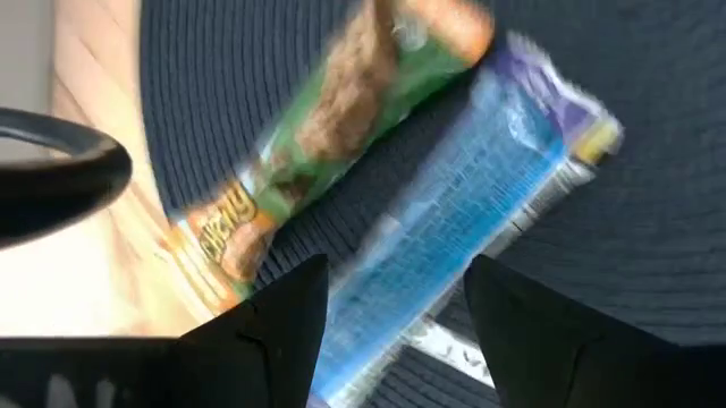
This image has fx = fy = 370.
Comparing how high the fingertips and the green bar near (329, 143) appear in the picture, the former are lower.
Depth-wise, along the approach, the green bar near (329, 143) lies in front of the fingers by 2 centimeters.
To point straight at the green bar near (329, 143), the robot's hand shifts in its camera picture up.
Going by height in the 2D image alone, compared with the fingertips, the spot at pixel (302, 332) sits lower.
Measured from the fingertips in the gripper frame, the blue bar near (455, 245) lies 2 centimeters to the right, 0 centimeters up and 1 centimeter forward.
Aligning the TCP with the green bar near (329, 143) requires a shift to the left.
